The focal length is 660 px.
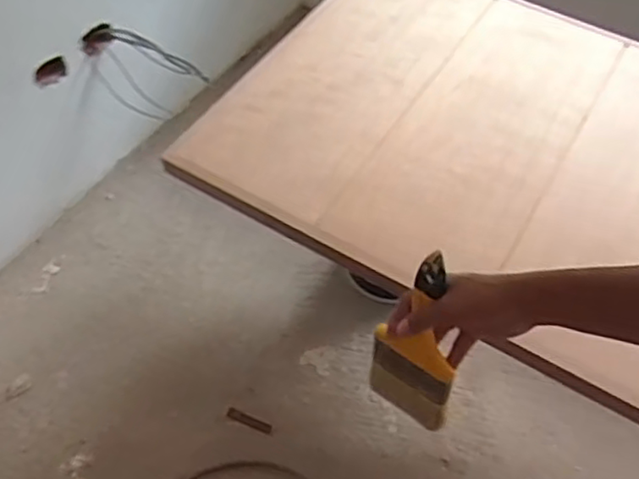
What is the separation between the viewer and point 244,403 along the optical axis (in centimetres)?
160.4

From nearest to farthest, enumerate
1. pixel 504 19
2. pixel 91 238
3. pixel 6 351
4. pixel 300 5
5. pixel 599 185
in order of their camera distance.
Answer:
pixel 599 185
pixel 504 19
pixel 6 351
pixel 91 238
pixel 300 5

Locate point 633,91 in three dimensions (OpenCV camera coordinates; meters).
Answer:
(0.611, -0.287, 1.279)

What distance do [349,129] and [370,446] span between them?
755 millimetres

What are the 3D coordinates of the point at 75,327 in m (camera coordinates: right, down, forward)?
(-0.630, 0.227, 1.735)

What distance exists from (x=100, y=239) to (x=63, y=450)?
630 mm

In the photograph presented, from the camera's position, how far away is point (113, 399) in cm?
160.5

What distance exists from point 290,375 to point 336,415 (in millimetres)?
150

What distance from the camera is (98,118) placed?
180.3cm

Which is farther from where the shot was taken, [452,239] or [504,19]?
[504,19]

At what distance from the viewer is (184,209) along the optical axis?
75.75 inches

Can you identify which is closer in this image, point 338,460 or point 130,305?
point 338,460

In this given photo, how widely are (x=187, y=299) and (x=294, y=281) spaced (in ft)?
0.948

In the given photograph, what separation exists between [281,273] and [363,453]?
526mm

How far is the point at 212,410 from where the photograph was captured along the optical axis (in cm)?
159.4

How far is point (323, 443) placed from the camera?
156.2 cm

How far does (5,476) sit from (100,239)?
2.266 ft

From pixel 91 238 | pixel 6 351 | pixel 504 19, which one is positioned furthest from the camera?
pixel 91 238

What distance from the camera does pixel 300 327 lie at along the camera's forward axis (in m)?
1.739

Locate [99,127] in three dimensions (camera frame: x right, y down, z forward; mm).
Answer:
(-619, -316, 1885)

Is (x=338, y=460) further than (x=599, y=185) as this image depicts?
Yes

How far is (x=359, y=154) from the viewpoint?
4.051ft

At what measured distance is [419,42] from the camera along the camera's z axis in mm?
1426
